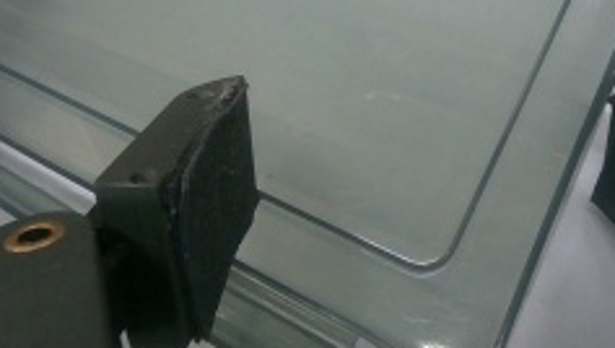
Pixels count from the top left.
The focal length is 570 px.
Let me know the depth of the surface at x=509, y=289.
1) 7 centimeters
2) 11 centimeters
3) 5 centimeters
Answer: 2) 11 centimeters
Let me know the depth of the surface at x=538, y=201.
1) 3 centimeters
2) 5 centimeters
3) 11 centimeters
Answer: 3) 11 centimeters
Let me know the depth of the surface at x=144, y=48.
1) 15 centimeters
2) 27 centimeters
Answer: 1) 15 centimeters
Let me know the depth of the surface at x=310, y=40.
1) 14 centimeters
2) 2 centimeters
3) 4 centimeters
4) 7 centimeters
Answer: 1) 14 centimeters
